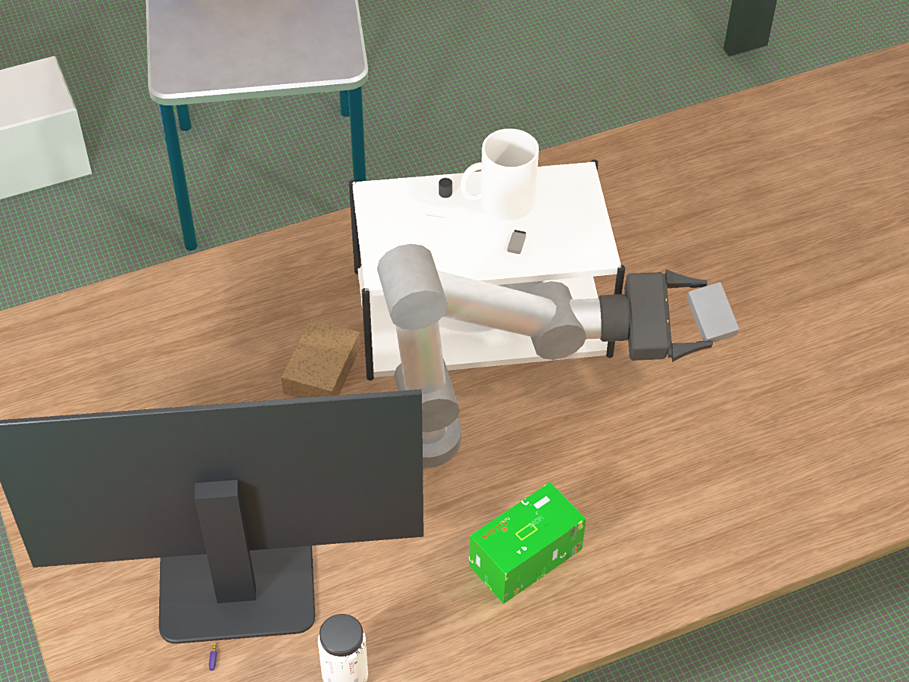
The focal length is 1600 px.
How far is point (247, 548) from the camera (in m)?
2.169
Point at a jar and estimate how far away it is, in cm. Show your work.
Location: (342, 649)
Edges: (318, 650), (365, 646)
Apparent span = √((365 − 318)² + (650 − 646)²) = 47 px
Physical span ≈ 6.2 cm
Depth = focal length × physical span ÷ apparent span = 1600 × 6.2 ÷ 47 = 211.1 cm
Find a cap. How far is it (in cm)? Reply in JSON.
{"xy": [445, 187], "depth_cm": 247.1}
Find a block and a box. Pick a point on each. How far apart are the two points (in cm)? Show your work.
Block: pixel (713, 313), depth ≈ 236.7 cm
Box: pixel (526, 542), depth ≈ 224.8 cm
Difference across the image ≈ 42.9 cm
Depth difference = 236.7 − 224.8 = 11.9 cm
Total distance = √(difference across the image² + depth difference²) = √(42.9² + 11.9²) = 44.5 cm
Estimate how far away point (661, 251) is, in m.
2.709
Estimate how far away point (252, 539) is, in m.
2.194
